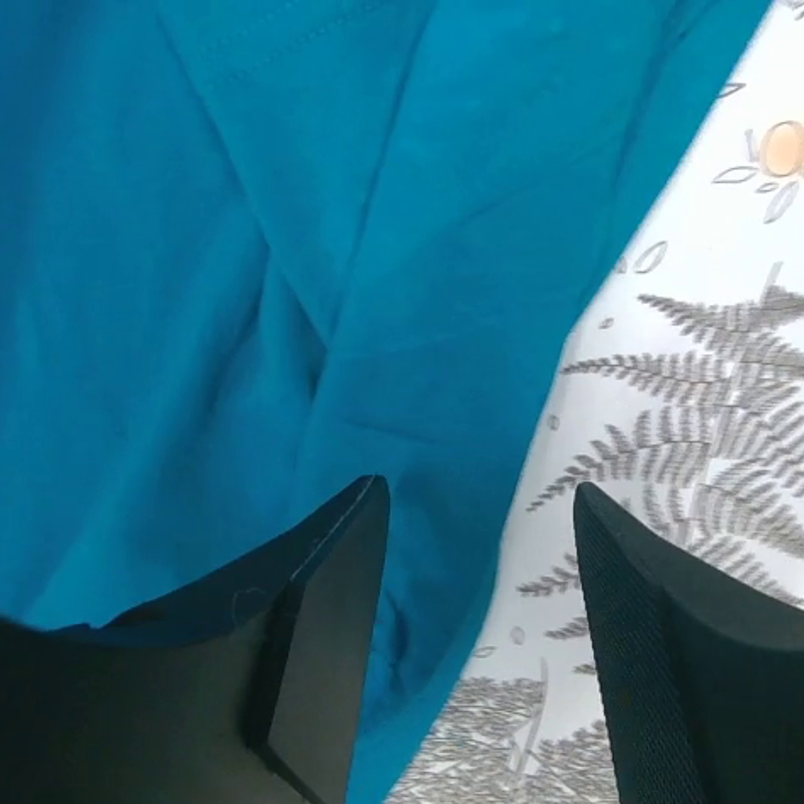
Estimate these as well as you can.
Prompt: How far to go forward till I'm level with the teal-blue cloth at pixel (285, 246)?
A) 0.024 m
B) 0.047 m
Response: B) 0.047 m

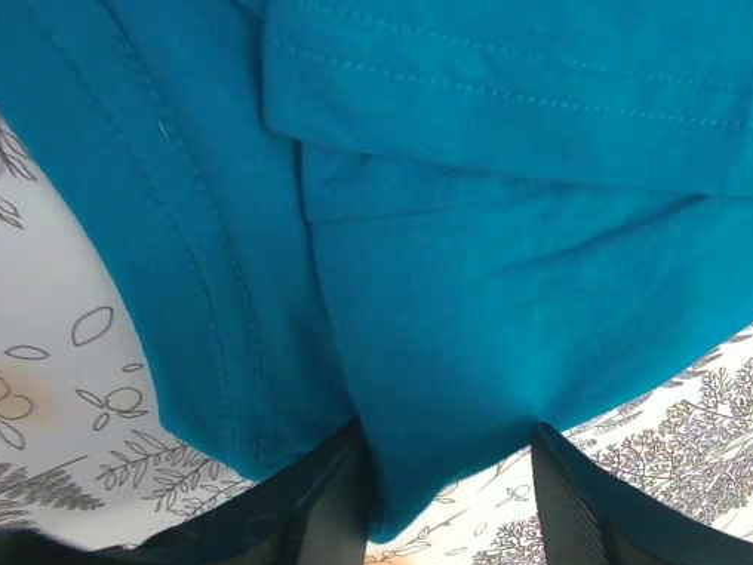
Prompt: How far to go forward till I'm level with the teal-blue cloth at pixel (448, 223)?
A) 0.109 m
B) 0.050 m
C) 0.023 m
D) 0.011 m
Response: D) 0.011 m

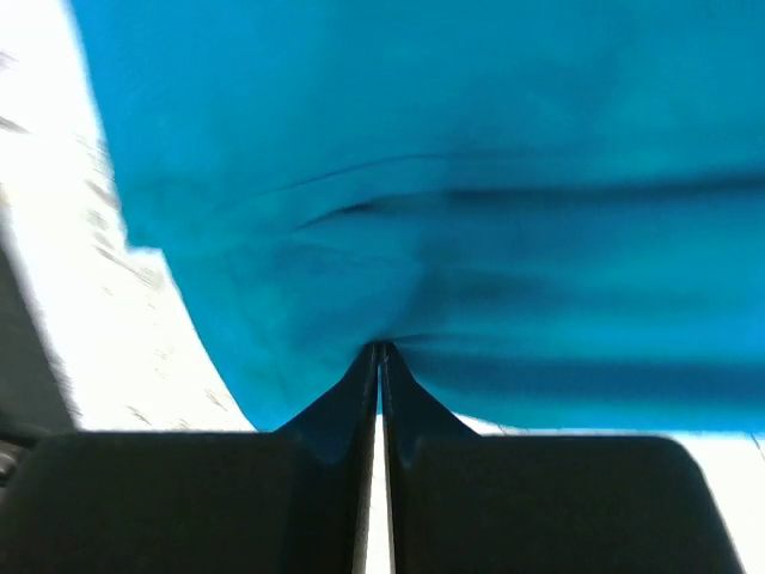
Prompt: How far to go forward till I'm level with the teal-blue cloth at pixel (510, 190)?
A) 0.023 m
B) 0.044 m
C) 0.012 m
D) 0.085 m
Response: C) 0.012 m

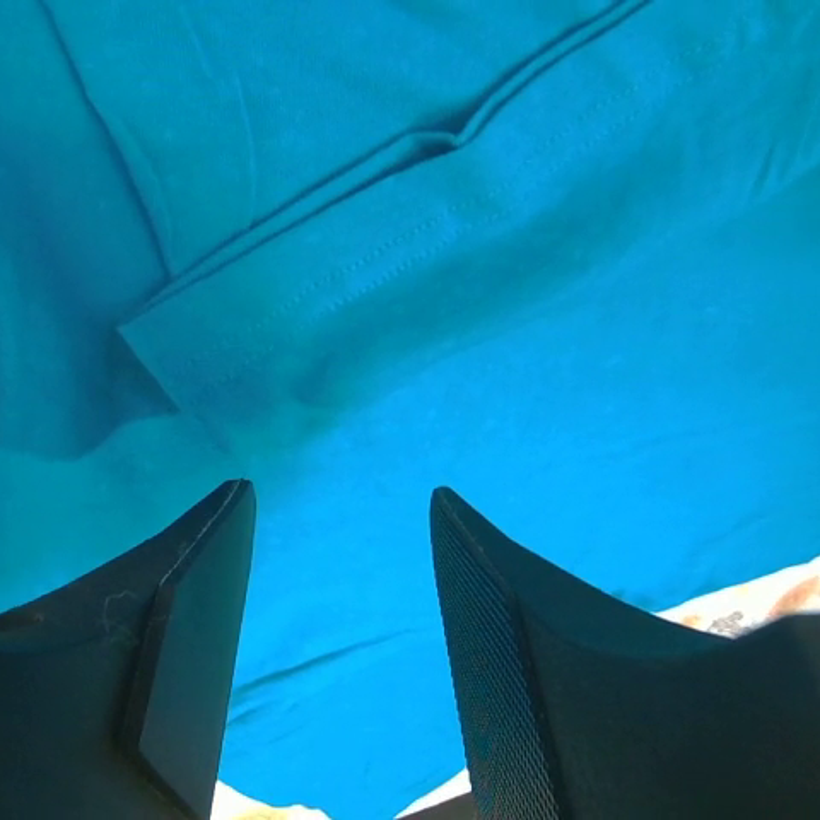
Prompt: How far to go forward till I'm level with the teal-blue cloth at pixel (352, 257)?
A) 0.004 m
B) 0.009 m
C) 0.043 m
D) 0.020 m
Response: C) 0.043 m

